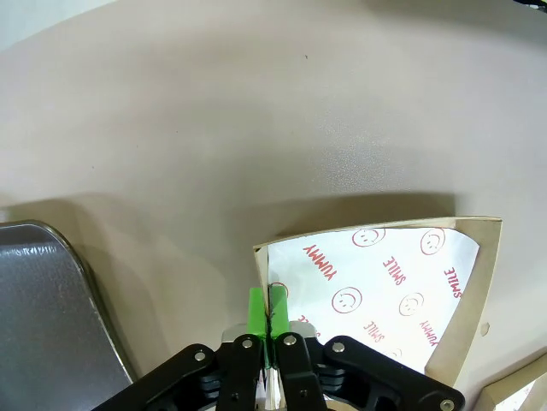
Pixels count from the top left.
Relative to the camera, point 214,377 sits at a depth of 9 cm.
The distance between the lens and point 46,231 is 12 cm.
Relative to the camera, point 532,199 sits at a depth of 16 cm.
In this photo, of point 486,332 and point 188,134, the more distant one is point 486,332.
Relative to the camera, point 488,387 is deeper than point 73,15 by 10 cm.
A straight line from point 532,199 to point 488,387 would be 19 cm long.
